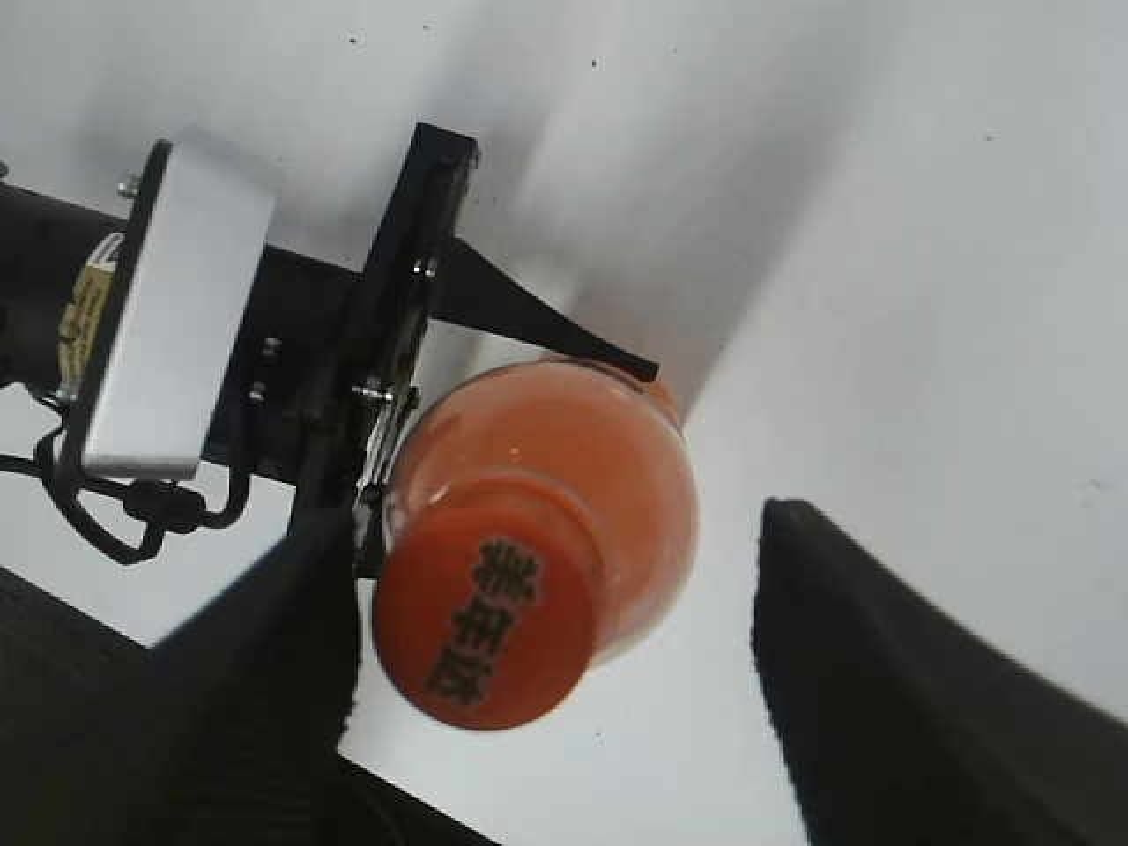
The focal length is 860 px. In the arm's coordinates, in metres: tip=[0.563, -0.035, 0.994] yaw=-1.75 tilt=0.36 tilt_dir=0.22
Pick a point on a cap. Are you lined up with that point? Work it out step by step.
Cap: at (489, 614)
Spot straight below the gripper: (560, 572)
Error right in the picture ≈ -0.006 m
Error up in the picture ≈ 0.001 m
Picture right, in the arm's axes = (cos(yaw), sin(yaw)) = (cos(-1.75), sin(-1.75)) = (-0.178, -0.984)
Picture up, in the arm's axes = (-sin(yaw), cos(yaw)) = (0.984, -0.178)
Move = error right * picture right + error up * picture up = -0.006 * (-0.178, -0.984) + 0.001 * (0.984, -0.178) = (0.002, 0.006) m
New position = tip + move = (0.563, -0.035) + (0.002, 0.006) = (0.565, -0.029) m
Length of the move = sqrt(0.002^2 + 0.006^2) = 0.006 m
Lined up (within 0.02 m)? 0.006 < 0.02, so yes
